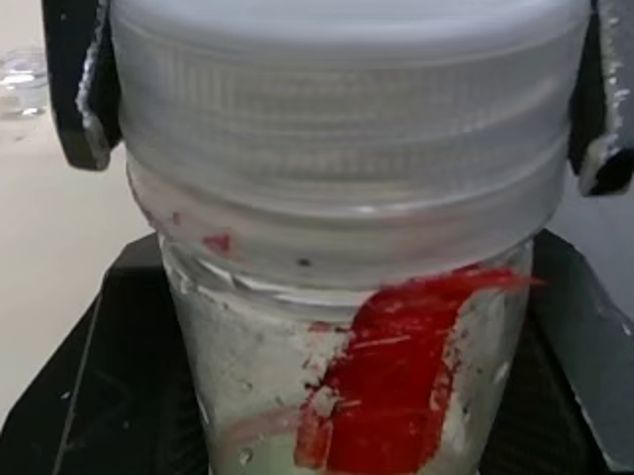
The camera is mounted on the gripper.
**Question:** How far from the camera would you say the spot at x=388, y=377 is? Round it. Reply in plain English.
**Answer:** The spot at x=388, y=377 lies at roughly 0.06 m from the camera.

**Question:** Depth reading at the spot at x=282, y=54? Round it. Reply in plain English.
**Answer:** The spot at x=282, y=54 lies at roughly 0.05 m from the camera.

**Question:** Would the spot at x=56, y=28 be more than 0.05 m from the camera in this shot?
**Answer:** Yes.

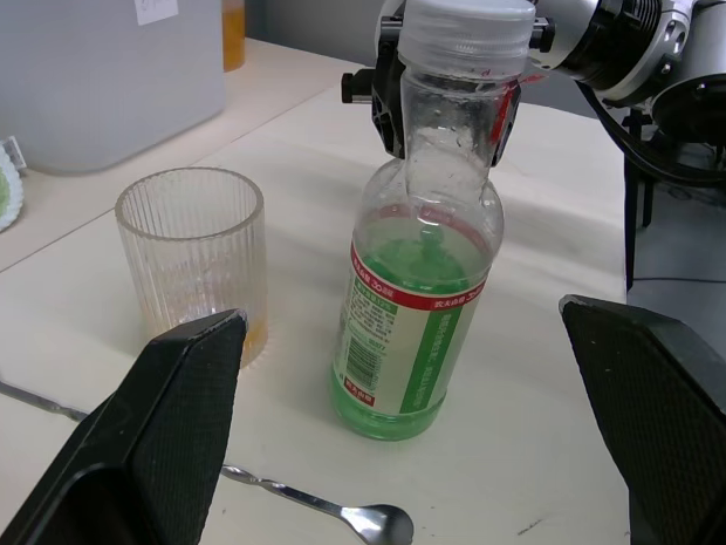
**Question:** How far from the camera would you say the spot at x=698, y=144 is? Round it. Reply in plain English.
**Answer:** The spot at x=698, y=144 lies at roughly 0.30 m from the camera.

**Question:** Depth reading at the spot at x=272, y=531? Round it. Reply in plain English.
**Answer:** The spot at x=272, y=531 lies at roughly 0.20 m from the camera.

**Question:** Would the spot at x=425, y=413 be more than 0.5 m from the camera in this shot?
**Answer:** No.

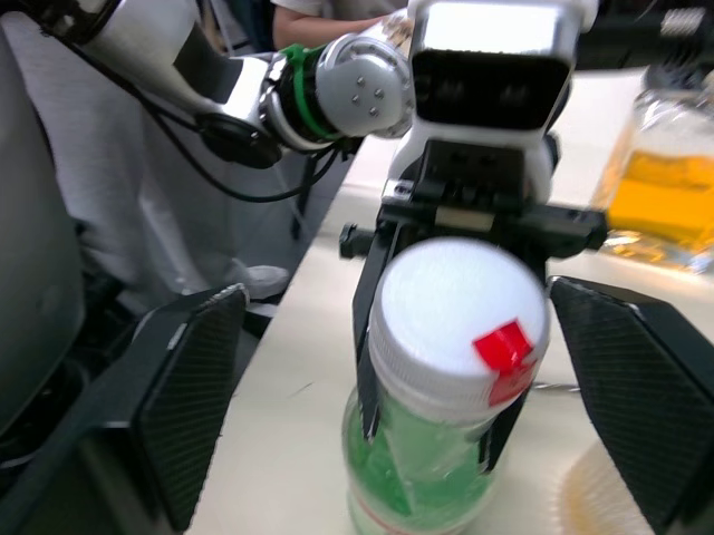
**Question:** How far from the camera would you say the spot at x=492, y=323 is? Round it. Reply in plain English.
**Answer:** The spot at x=492, y=323 lies at roughly 0.08 m from the camera.

**Question:** Depth reading at the spot at x=618, y=269? Round it. Reply in plain English.
**Answer:** The spot at x=618, y=269 lies at roughly 0.34 m from the camera.

**Question:** Would the spot at x=367, y=269 be more than 0.32 m from the camera in this shot?
**Answer:** No.

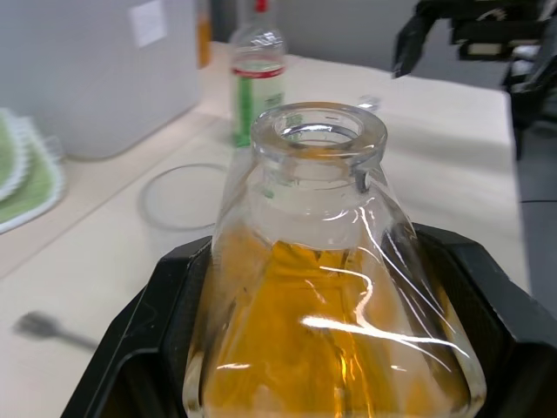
**Question:** How far from the camera would you say the spot at x=432, y=251 is? Round it. Reply in plain English.
**Answer:** The spot at x=432, y=251 lies at roughly 0.08 m from the camera.

**Question:** Depth reading at the spot at x=360, y=316? Round it. Reply in plain English.
**Answer:** The spot at x=360, y=316 lies at roughly 0.07 m from the camera.

**Question:** Would the spot at x=503, y=178 be more than 0.3 m from the camera in this shot?
**Answer:** Yes.

